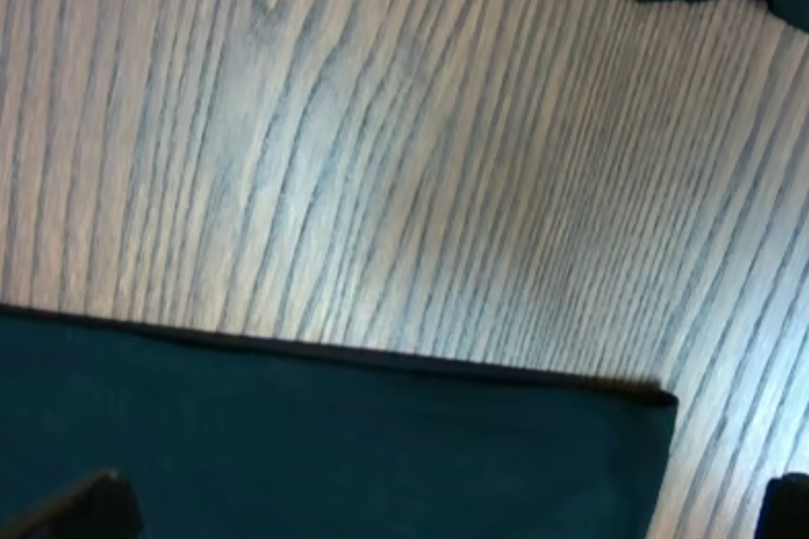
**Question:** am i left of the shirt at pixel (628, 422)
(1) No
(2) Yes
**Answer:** 2

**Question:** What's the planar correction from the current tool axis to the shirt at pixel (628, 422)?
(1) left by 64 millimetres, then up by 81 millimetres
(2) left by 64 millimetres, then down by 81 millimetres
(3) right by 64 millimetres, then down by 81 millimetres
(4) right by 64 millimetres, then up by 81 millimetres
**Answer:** 3

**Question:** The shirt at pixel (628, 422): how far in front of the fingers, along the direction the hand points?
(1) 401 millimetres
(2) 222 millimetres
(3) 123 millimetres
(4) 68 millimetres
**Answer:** 3

